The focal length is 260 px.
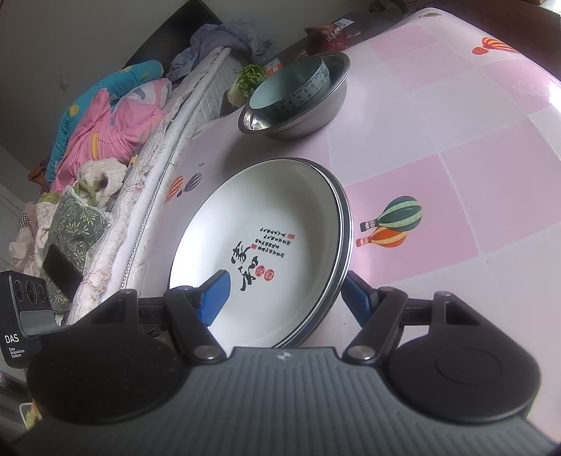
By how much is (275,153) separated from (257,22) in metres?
1.643

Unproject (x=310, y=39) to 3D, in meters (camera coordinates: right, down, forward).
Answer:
(0.058, -0.384, 0.484)

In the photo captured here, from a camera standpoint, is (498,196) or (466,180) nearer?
(498,196)

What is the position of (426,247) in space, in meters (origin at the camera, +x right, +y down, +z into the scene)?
(0.098, 0.023, 0.161)

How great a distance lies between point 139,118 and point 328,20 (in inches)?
54.52

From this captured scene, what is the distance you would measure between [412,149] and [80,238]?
640 mm

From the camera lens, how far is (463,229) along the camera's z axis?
14.9 centimetres

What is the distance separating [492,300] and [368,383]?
129 millimetres

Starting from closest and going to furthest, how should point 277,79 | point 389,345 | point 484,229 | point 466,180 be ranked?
point 389,345
point 484,229
point 466,180
point 277,79

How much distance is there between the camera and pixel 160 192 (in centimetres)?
61.8

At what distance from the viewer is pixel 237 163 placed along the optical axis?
37.6cm

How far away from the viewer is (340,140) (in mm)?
271

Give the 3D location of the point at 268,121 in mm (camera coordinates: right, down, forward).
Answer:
(-19, -111, 305)

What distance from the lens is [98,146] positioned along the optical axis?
2.238 ft

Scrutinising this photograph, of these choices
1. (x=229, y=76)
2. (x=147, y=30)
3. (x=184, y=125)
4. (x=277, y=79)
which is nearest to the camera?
(x=277, y=79)

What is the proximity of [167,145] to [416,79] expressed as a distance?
2.100ft

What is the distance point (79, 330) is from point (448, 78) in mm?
349

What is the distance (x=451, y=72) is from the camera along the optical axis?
22.5cm

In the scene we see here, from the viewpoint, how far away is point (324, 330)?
17.2 centimetres

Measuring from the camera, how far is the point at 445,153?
0.612ft

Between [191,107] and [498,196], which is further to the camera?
[191,107]

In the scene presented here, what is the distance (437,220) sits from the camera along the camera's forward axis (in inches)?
6.50

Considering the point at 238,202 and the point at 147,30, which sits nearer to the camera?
the point at 238,202
